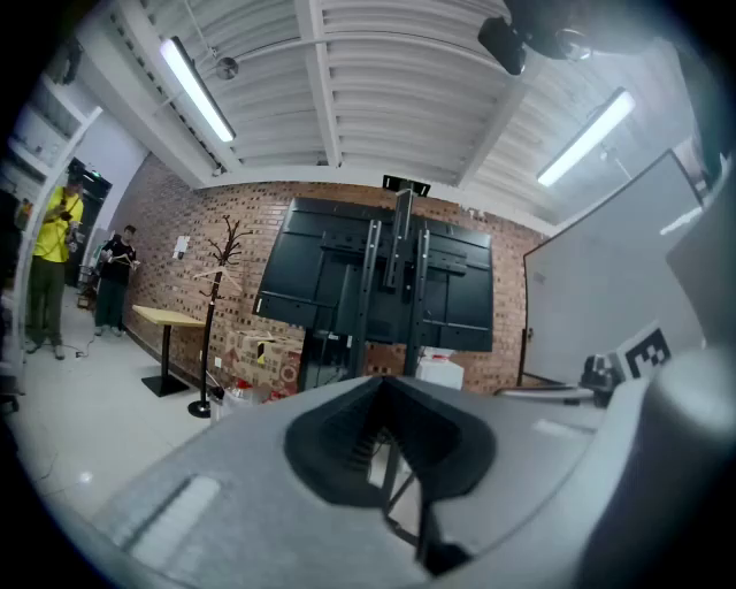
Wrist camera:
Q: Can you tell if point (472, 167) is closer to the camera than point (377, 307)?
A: Nope.
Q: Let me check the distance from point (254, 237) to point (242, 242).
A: 0.5 feet.
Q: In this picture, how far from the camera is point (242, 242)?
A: 4.9 feet.
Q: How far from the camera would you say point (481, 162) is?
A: 4.2 feet.
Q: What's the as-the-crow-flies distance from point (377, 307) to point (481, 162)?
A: 5.8 feet.
